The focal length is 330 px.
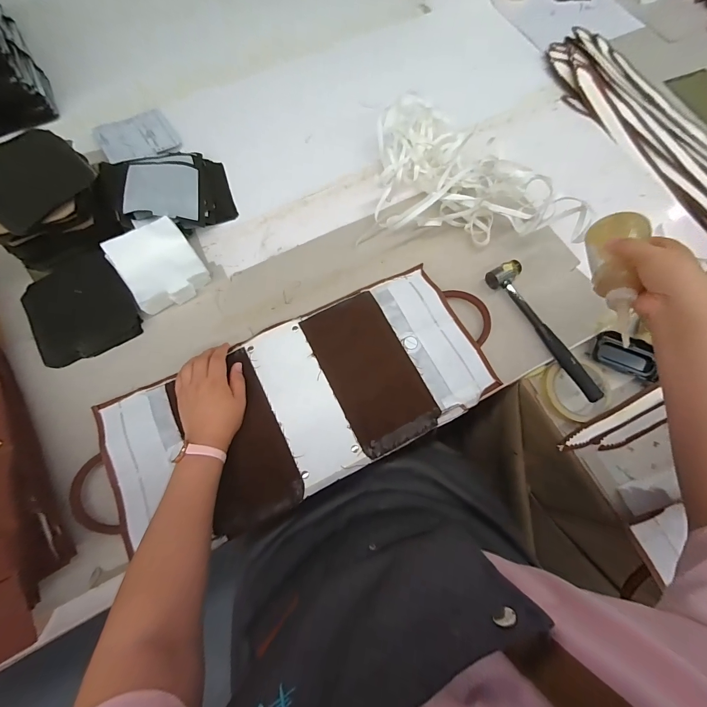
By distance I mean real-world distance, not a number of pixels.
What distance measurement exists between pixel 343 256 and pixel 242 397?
27.6cm

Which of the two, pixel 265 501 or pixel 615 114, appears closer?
pixel 265 501

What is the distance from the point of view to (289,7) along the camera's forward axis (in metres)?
0.75

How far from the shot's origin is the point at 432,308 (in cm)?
51.9

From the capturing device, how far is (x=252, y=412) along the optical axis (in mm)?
466

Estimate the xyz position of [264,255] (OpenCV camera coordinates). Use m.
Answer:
(-0.149, -0.164, 0.558)

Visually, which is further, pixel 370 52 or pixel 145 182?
pixel 370 52

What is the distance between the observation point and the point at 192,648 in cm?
27.9

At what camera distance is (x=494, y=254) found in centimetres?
56.4

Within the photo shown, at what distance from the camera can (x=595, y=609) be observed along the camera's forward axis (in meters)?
0.23

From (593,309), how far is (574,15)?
0.76 metres

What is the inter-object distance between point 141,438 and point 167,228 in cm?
31.0

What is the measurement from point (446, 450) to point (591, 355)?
0.902 ft

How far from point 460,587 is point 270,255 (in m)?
0.51

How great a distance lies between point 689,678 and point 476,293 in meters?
0.46

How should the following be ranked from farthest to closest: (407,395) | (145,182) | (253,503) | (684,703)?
(145,182) → (407,395) → (253,503) → (684,703)

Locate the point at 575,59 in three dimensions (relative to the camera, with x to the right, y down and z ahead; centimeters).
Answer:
(44.4, -58.9, 66.8)

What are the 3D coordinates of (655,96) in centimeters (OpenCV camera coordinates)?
(61.9, -52.7, 68.3)

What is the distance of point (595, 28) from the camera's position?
2.468 feet

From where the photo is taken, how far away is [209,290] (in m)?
0.54

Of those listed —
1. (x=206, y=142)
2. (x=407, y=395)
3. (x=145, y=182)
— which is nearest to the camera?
(x=407, y=395)

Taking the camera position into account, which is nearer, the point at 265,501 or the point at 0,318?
the point at 265,501

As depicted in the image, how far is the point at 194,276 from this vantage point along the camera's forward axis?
510mm
